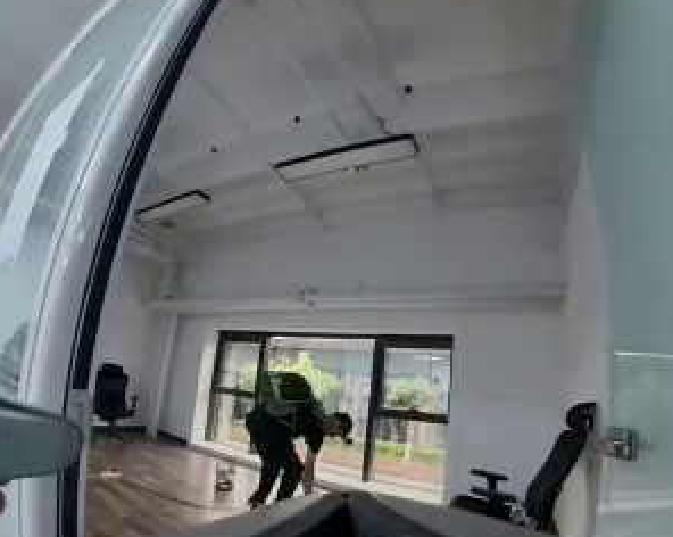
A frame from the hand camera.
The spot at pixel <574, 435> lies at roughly 1560 millimetres from the camera.
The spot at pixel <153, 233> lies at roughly 5374 millimetres from the camera.
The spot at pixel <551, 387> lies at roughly 2653 millimetres from the camera.
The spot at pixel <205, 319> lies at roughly 5048 millimetres from the camera.
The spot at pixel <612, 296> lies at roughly 873 millimetres from the camera.
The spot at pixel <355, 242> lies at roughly 4165 millimetres from the camera.
